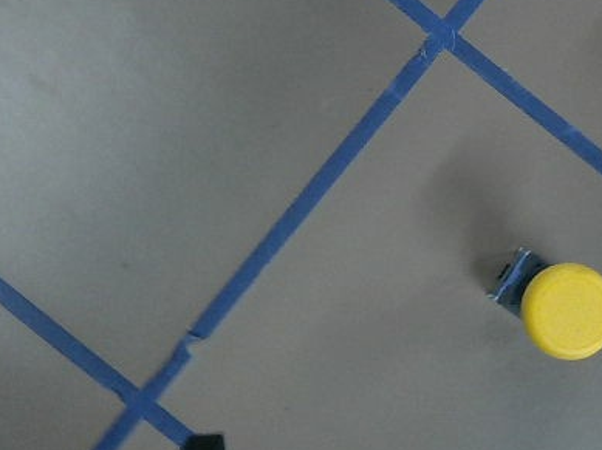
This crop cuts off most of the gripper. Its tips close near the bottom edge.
1. How far away along the pointing direction is the cap at column 567, row 302 from the gripper fingertips?
12.9 centimeters
2. Operator question: is the cap at column 567, row 302 to the gripper's left in this view?
no
